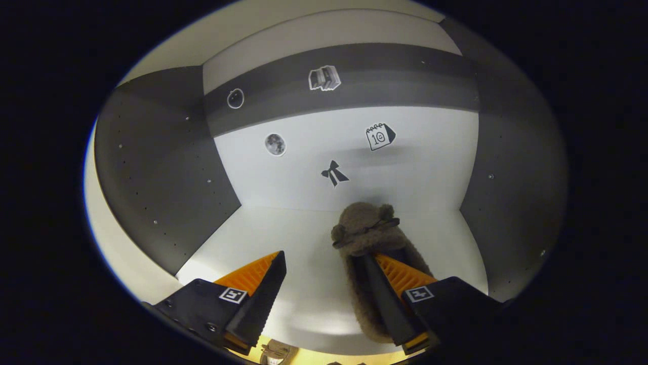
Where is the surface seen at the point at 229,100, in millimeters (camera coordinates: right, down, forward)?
(-179, -183, 224)

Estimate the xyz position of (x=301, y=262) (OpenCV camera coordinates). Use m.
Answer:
(-0.032, 0.124, 0.205)

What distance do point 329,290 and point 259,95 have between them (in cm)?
33.9

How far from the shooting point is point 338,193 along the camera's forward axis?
0.929 feet

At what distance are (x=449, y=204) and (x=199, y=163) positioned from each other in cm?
49.3

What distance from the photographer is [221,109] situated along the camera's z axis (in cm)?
23.6

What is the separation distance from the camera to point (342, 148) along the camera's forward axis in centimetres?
23.6

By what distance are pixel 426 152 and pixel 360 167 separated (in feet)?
0.353

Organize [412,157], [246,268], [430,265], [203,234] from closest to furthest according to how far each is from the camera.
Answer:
[246,268] < [430,265] < [412,157] < [203,234]

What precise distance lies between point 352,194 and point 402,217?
0.336ft

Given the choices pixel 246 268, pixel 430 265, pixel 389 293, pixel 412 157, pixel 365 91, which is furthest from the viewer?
pixel 412 157

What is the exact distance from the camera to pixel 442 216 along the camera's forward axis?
22.9cm

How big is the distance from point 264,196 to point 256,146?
126mm

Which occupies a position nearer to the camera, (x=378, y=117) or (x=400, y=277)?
(x=400, y=277)

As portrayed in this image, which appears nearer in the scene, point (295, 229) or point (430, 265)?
point (430, 265)

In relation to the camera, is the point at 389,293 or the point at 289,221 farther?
the point at 289,221

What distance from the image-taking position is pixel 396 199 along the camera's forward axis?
26.0cm

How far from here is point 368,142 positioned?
0.727 ft

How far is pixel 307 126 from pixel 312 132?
13 millimetres

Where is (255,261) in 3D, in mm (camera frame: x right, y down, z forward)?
(-60, 74, 117)

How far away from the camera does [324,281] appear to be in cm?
17.1

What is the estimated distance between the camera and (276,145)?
0.260 metres

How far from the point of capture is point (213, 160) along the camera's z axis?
28.9cm
